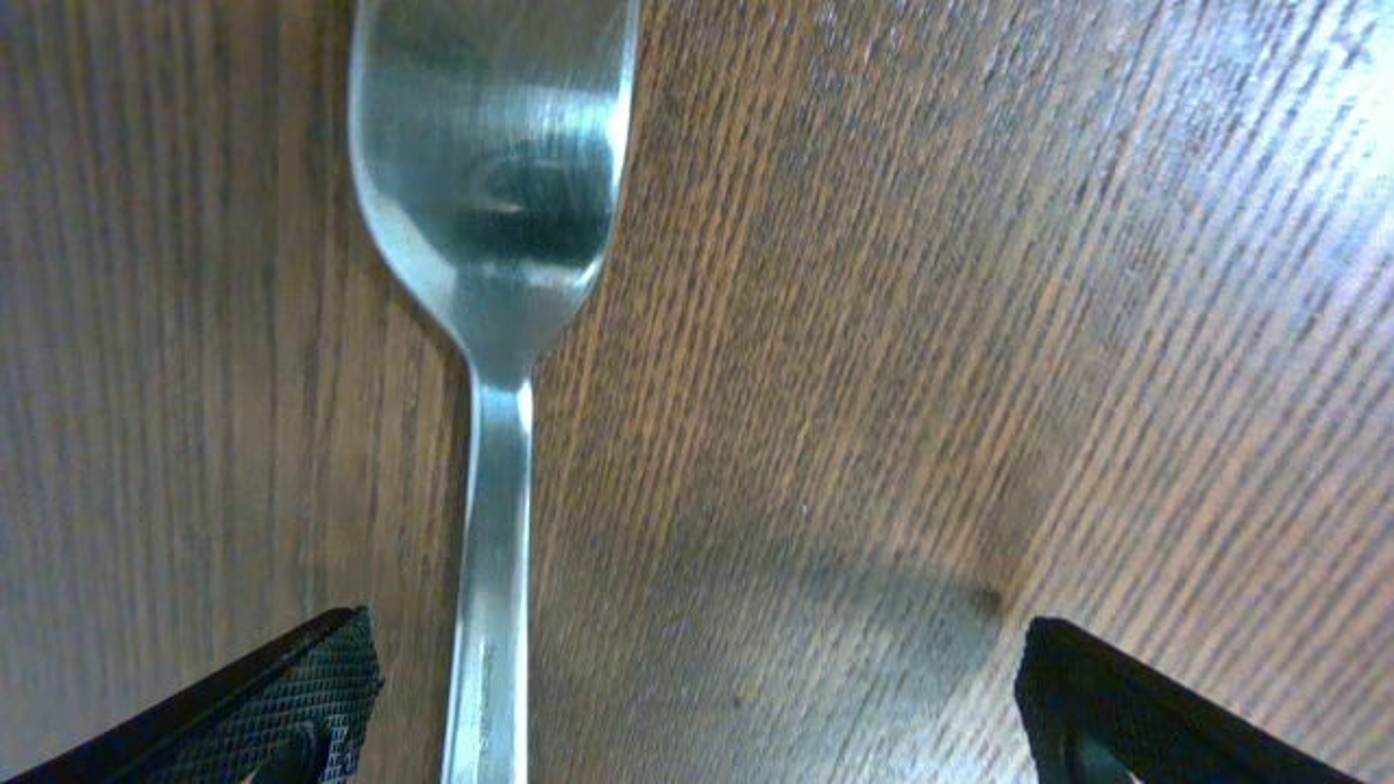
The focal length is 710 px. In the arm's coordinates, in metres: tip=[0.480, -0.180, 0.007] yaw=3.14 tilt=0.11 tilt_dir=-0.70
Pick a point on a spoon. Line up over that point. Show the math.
Spoon: pixel (491, 79)
Where the gripper would land: (696, 599)
Offset right in the picture ≈ -0.023 m
Offset up in the picture ≈ 0.070 m
Picture right, in the arm's axes = (cos(yaw), sin(yaw)) = (cos(3.14), sin(3.14)) = (-1.000, 0.002)
Picture up, in the arm's axes = (-sin(yaw), cos(yaw)) = (-0.002, -1.000)
Move = offset right · picture right + offset up · picture up = -0.023 · (-1.000, 0.002) + 0.070 · (-0.002, -1.000) = (0.023, -0.070) m
New position = tip + move = (0.480, -0.180) + (0.023, -0.070) = (0.503, -0.250) m
Length of the move = √(0.023² + (-0.070)²) = 0.074 m
Lined up before the move (within 0.02 m)? 0.074 ≥ 0.02, so no
